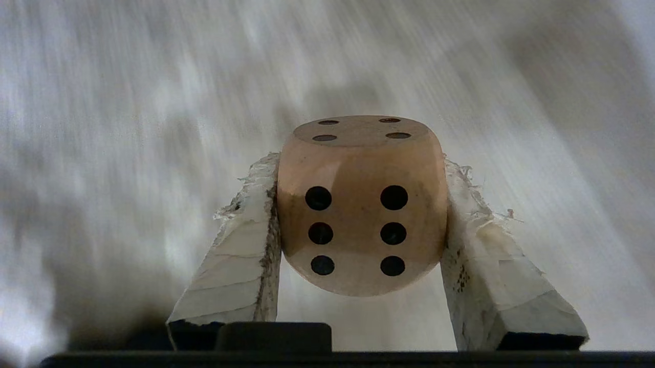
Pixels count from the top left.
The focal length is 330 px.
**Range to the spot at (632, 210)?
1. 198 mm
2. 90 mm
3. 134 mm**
1

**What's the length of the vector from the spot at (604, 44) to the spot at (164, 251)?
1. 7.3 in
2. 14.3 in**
2

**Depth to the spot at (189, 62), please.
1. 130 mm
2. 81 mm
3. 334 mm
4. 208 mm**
4

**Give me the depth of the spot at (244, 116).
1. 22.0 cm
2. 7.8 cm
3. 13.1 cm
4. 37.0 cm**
1

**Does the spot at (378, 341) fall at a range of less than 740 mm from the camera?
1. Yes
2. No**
1

